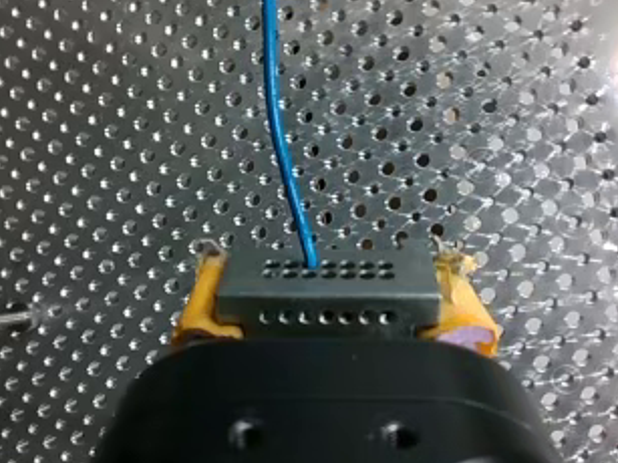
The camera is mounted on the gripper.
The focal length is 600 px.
Query: In this picture, how far from the camera is pixel (168, 170)?
A. 166.2 cm B. 17.5 cm C. 78.5 cm D. 37.1 cm
Result: D. 37.1 cm
Query: Tell me if pixel (166, 127) is nearer to the camera than 20 cm.
A. Yes B. No
Result: B. No
Query: Judging by depth only, is pixel (1, 129) nearer to the viewer than pixel (524, 218)?
A. No B. Yes
Result: A. No
Query: Along the viewing direction, how far away is pixel (576, 319)?
A. 21.3 cm B. 14.6 cm C. 31.2 cm
Result: C. 31.2 cm
